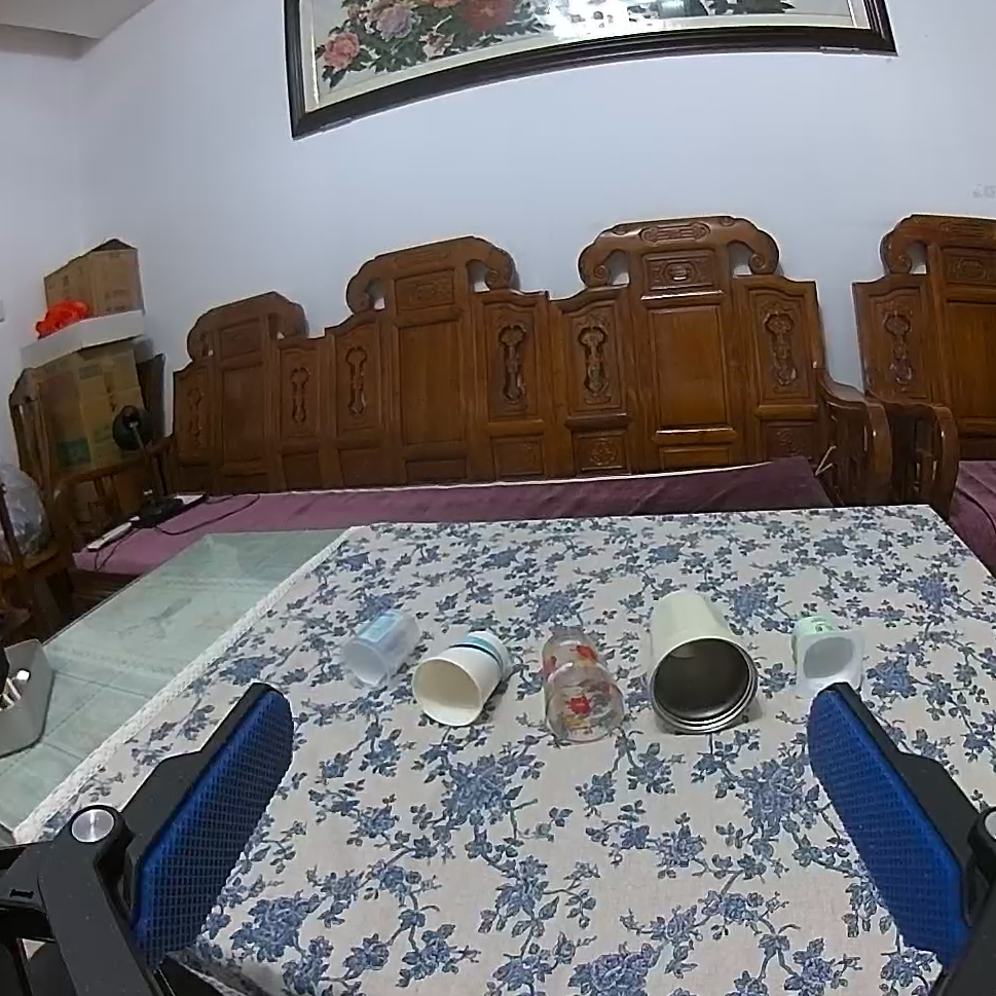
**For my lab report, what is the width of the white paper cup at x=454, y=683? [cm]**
6.3

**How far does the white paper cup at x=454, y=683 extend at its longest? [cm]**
9.8

